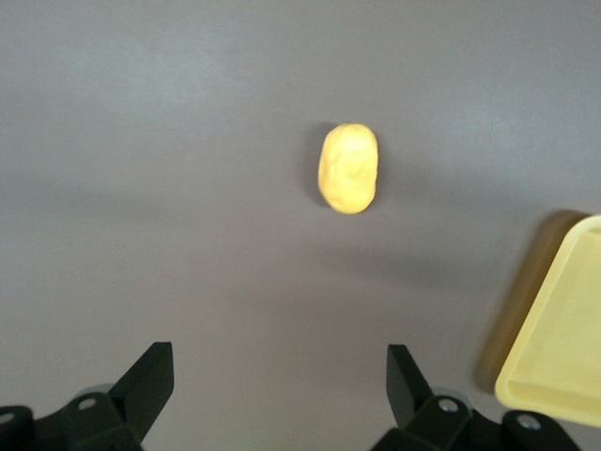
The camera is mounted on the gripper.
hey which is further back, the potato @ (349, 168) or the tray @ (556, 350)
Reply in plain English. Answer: Comparing the tray @ (556, 350) and the potato @ (349, 168), the more distant object is the tray.
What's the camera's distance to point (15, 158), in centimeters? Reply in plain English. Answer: Measured from the camera, point (15, 158) is 40.7 centimeters away.
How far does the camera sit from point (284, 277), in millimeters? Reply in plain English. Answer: Point (284, 277) lies at roughly 438 millimeters from the camera.
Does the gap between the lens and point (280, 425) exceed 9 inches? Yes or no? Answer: yes
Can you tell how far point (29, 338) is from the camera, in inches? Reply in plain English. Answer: In this image, the depth of point (29, 338) is roughly 18.4 inches.
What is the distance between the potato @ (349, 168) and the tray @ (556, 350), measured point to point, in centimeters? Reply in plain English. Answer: Between the potato @ (349, 168) and the tray @ (556, 350), the distance is 35.9 centimeters.
